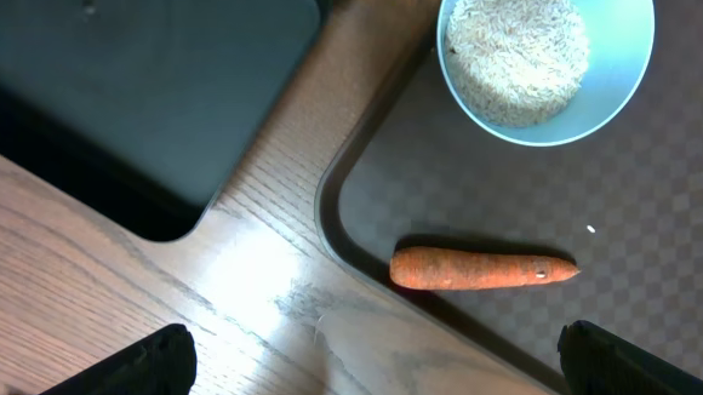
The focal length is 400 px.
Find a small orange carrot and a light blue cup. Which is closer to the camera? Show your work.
Small orange carrot: at (427, 267), depth ≈ 25.2 cm
Light blue cup: at (616, 9), depth ≈ 22.6 cm
Comparison: 22.6 < 25.2
Answer: light blue cup
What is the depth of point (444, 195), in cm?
27.2
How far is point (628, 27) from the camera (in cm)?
22.3
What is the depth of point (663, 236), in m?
0.284
